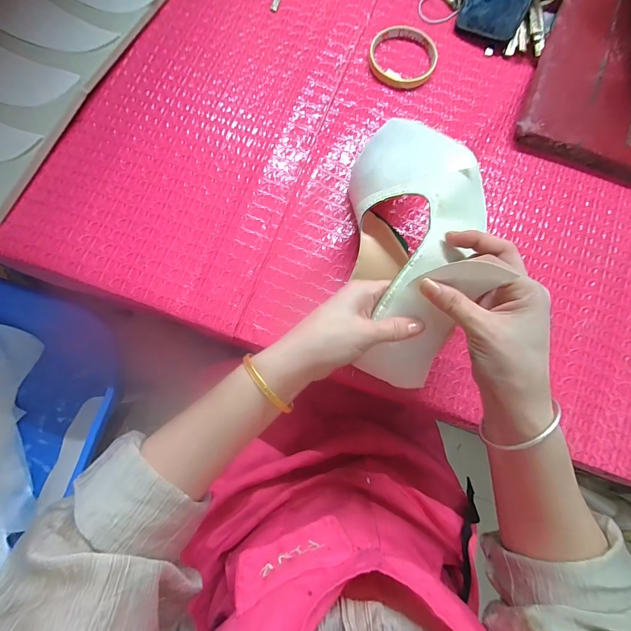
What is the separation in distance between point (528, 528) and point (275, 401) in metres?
0.221

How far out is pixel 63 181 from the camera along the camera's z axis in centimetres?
35.9

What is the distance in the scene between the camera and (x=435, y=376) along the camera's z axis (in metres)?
0.324

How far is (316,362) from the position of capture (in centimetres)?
21.9

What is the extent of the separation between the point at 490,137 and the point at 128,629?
1.788 feet

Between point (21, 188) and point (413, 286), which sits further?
point (21, 188)

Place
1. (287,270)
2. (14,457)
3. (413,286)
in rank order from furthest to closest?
1. (14,457)
2. (287,270)
3. (413,286)

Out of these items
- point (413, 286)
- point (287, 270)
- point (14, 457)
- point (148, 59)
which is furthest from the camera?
point (14, 457)

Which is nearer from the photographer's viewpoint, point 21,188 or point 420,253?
point 420,253

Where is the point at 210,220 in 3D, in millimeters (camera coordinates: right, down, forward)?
(-119, -107, 353)

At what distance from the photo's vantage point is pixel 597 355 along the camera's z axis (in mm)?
331

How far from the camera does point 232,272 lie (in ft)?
1.112

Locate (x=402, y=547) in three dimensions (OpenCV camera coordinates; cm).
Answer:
(9.2, 24.6, 33.3)

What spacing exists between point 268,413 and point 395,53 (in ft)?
1.547

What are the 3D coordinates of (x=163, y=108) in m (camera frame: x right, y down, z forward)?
(-0.185, -0.251, 0.381)

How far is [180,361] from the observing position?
0.581 metres

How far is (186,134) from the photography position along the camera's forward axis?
1.233 feet

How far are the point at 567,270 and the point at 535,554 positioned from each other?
0.282 meters

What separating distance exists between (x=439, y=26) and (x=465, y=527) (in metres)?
0.658

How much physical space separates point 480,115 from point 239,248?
34.0cm

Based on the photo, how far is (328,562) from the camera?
0.256 m

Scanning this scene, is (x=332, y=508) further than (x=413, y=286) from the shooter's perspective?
Yes

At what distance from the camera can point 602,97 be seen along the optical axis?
374 mm
